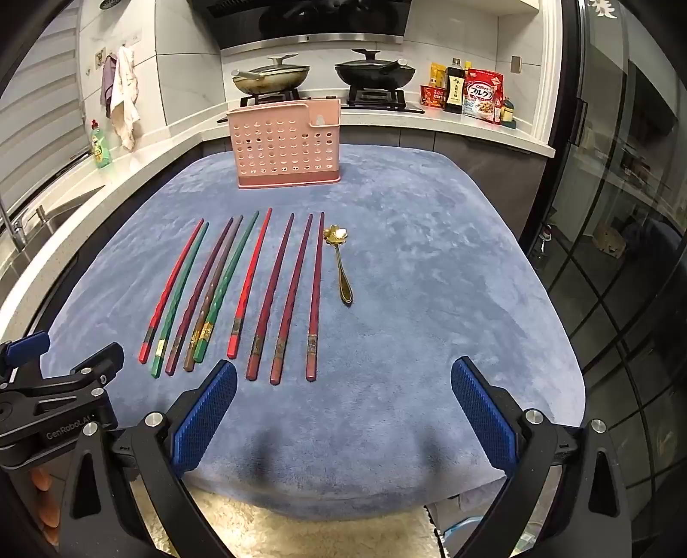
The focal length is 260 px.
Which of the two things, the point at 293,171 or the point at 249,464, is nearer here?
the point at 249,464

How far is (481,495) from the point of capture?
132mm

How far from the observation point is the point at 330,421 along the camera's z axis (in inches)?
6.84

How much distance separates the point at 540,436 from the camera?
0.054 meters

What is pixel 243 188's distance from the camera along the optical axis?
1.415 feet

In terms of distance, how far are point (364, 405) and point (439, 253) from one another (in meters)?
0.203

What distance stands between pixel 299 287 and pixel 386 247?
0.116m

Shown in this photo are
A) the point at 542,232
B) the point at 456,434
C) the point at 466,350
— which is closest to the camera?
the point at 456,434

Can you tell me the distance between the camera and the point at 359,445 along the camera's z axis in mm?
161

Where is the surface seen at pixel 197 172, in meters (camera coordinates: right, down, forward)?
(-0.353, -0.279, 0.523)

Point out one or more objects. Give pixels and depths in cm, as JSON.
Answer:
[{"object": "small gold flower-shaped spoon", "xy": [341, 266], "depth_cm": 28.5}, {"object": "pink perforated holder", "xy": [286, 149], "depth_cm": 38.5}]

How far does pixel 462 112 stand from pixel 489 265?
1023 millimetres

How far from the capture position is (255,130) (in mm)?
356

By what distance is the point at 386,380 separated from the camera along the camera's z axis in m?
0.198

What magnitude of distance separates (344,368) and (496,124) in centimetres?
118.8

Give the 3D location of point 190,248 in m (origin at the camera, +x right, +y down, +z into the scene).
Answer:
(-0.205, -0.053, 0.309)

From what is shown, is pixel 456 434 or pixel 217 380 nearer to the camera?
pixel 217 380

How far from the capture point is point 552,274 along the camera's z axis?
117.0 cm
